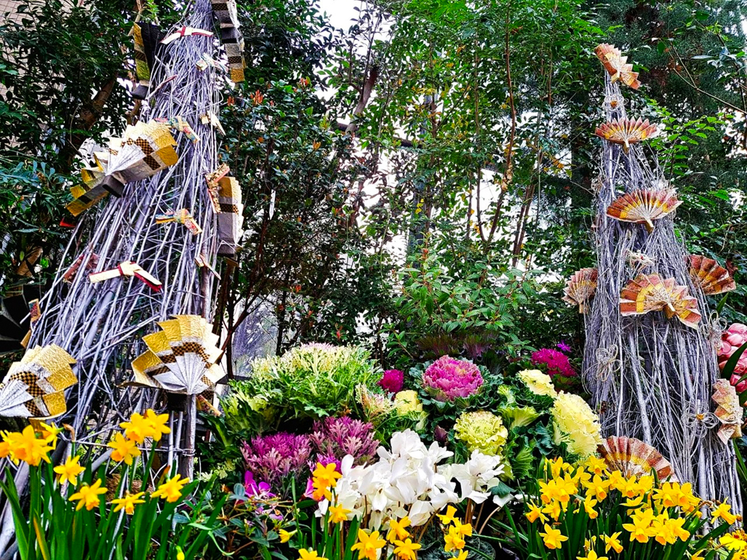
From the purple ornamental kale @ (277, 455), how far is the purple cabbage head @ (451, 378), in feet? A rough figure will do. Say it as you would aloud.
two feet

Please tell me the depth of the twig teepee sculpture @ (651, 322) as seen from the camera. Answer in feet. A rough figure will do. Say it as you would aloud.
six feet

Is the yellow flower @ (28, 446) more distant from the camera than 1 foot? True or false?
true

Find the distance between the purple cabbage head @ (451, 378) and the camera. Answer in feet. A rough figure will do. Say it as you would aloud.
six feet

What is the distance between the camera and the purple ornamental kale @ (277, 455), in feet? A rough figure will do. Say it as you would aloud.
four feet

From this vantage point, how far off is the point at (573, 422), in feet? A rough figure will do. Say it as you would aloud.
six feet

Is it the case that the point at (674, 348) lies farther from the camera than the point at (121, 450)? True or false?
true

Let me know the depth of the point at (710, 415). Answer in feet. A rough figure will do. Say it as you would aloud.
six feet

